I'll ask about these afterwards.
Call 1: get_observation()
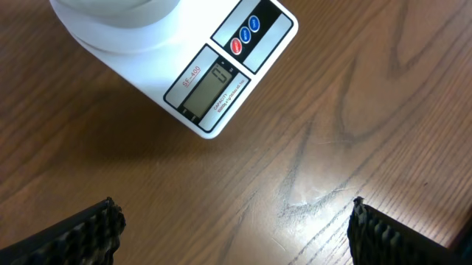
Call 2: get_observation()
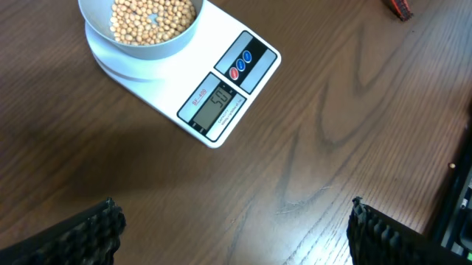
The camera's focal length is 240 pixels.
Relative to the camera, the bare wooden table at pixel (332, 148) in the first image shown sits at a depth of 25 centimetres.
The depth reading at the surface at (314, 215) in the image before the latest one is 24 centimetres.
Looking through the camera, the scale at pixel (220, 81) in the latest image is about 29 centimetres away.
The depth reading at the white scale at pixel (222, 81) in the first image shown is 23 centimetres.
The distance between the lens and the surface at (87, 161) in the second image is 27 centimetres.
